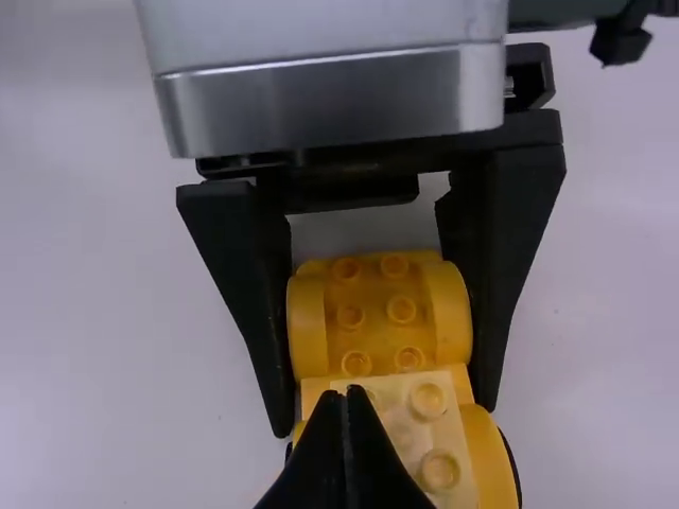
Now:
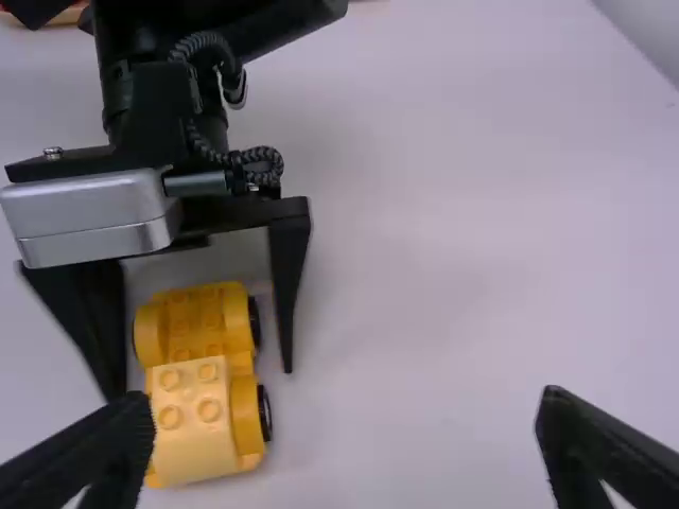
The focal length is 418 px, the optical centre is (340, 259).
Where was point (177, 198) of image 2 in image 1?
moved
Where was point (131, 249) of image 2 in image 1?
moved
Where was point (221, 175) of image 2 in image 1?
moved
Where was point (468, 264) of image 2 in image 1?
out of view
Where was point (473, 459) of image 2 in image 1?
out of view
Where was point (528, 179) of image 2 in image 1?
out of view
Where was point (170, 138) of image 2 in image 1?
moved
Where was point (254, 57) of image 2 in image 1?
moved
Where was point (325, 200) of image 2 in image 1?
hidden
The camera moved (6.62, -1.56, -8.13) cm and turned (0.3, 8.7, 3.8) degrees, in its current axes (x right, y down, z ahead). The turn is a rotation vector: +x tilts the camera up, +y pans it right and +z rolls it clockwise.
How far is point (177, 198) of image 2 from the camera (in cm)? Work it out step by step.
Same point in image 1: it moved, so can't triangulate
Depth by eye ≈ 15.5 cm
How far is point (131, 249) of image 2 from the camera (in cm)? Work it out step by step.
Same point in image 1: it moved, so can't triangulate
Depth by eye ≈ 13.8 cm
